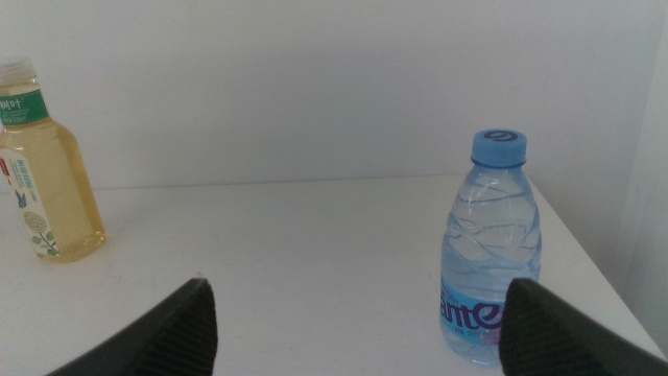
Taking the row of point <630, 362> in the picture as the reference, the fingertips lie above it.
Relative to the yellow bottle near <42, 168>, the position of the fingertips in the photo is lower.
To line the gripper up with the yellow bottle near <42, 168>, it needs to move 28.7 cm left.
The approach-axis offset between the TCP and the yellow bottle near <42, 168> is 33.0 cm.
